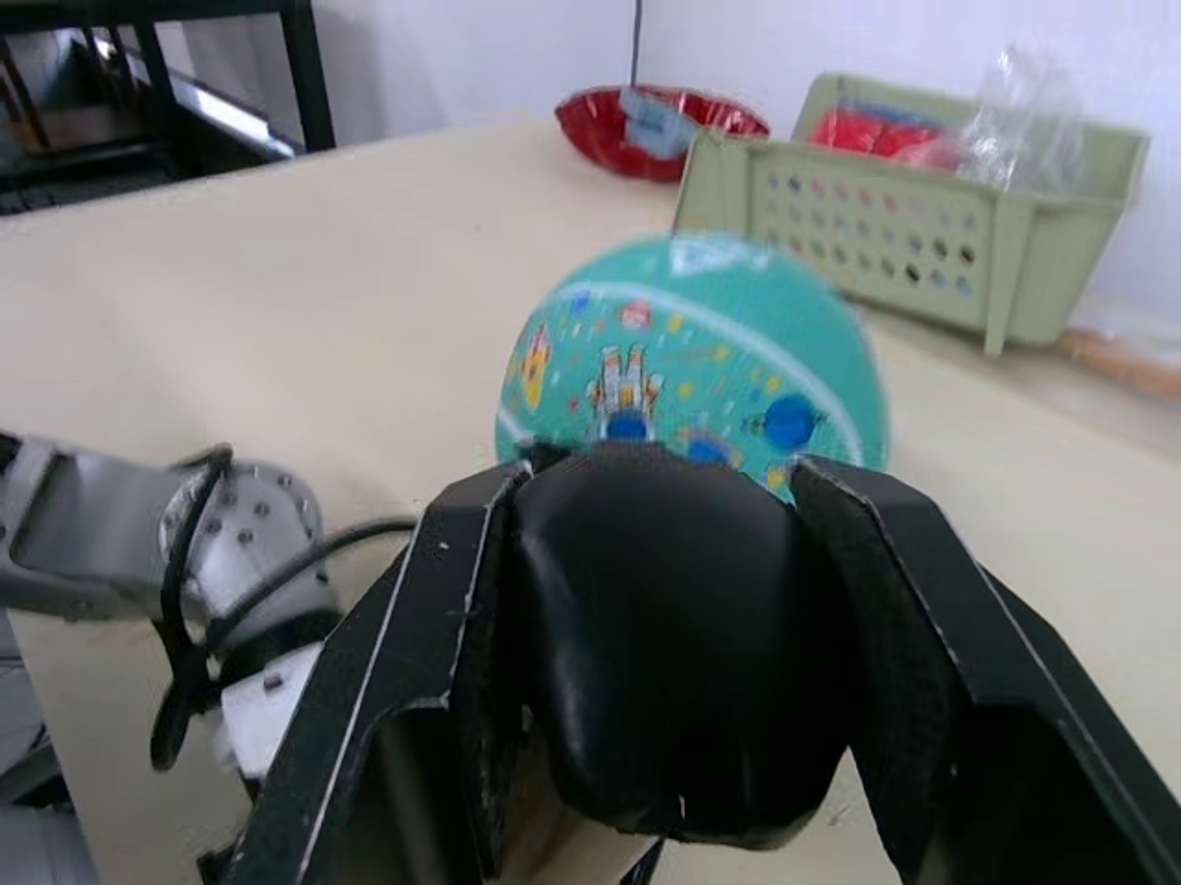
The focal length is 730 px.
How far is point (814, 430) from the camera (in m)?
0.267
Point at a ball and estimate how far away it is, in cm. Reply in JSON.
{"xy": [703, 345], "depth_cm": 26.7}
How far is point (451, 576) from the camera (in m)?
0.066
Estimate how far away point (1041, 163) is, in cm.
50.6
